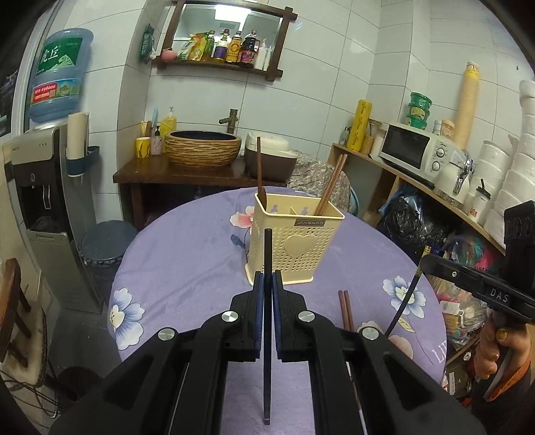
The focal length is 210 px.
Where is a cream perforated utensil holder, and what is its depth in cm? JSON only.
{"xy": [303, 236], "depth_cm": 31.9}
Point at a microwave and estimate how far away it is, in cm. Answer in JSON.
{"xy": [415, 151], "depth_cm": 81.5}
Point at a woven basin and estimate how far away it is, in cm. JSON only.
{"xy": [186, 148], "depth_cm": 75.6}
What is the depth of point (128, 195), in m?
0.848
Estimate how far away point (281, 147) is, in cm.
81.3
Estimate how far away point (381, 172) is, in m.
1.127
